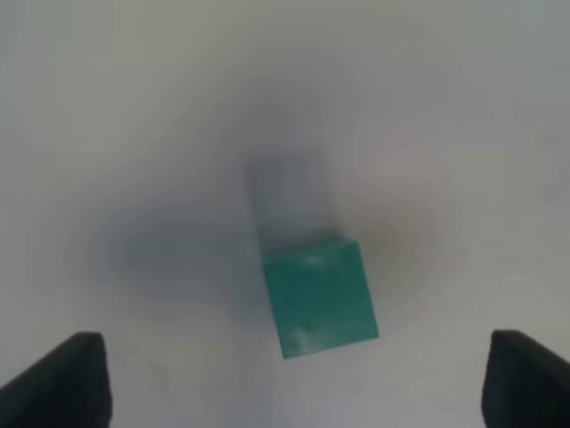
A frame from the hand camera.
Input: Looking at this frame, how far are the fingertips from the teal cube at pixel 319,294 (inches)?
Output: About 4.0 in.
